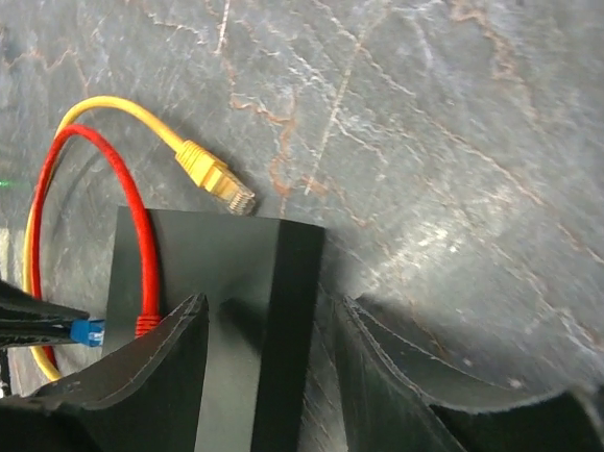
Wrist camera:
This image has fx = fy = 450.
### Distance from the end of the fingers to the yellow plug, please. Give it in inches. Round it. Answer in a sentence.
The yellow plug lies roughly 3 inches from the fingertips.

